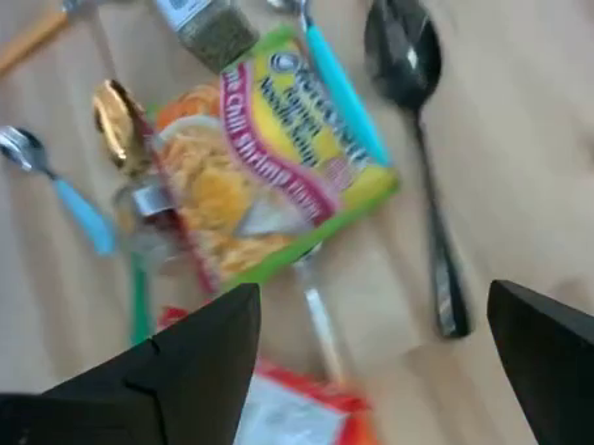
Rejecting the object shown higher in the frame, which of the metal spoon seen at (x=21, y=145) or the thin metal utensil handle seen at (x=448, y=293) would be chosen?

The thin metal utensil handle.

If you faced the camera, which of your ears, left or right, would be nearer to the metal spoon seen at (x=21, y=145)?

Right.

If you had to nudge the spice jar seen at (x=209, y=25) out of the gripper's reach, which direction, right or left, in the camera frame would you nudge it?

Left.

If the wrist camera were rolled a half turn about its viewing axis before the shot, which side of the thin metal utensil handle seen at (x=448, y=293) would the spice jar seen at (x=209, y=25) appear on, left or right?

Right.

The arm sets a ruler down so it separates the thin metal utensil handle seen at (x=448, y=293) from the metal spoon seen at (x=21, y=145). Which side of the ruler is the metal spoon seen at (x=21, y=145) on in the image, left or right?

Left.

